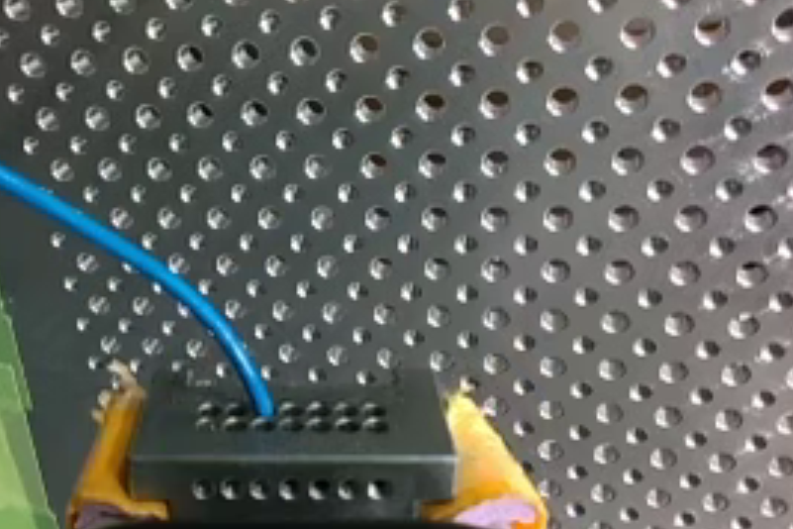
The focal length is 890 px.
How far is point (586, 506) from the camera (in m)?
0.361
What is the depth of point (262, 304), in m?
0.350
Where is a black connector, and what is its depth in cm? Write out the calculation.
Location: (292, 432)
Endpoints: (132, 444), (449, 444)
Size in pixels = 449 - 132 = 317 px
Physical size ≈ 4.1 cm
Depth = focal length × physical size / size in pixels = 890 × 4.1 / 317 = 11.5 cm
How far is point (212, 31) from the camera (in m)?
0.298
